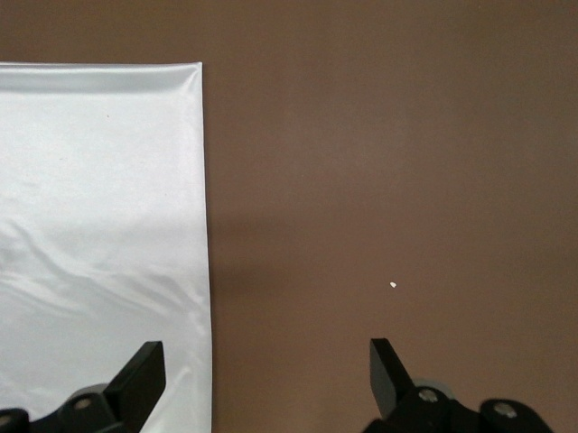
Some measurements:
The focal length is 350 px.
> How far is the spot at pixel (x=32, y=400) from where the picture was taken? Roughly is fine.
58 cm.
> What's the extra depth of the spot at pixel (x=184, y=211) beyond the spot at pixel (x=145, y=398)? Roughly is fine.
43 cm.
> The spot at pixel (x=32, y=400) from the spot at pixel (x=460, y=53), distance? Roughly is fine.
90 cm.
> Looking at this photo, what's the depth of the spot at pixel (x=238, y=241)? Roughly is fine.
56 cm.
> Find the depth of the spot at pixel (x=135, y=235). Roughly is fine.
56 cm.
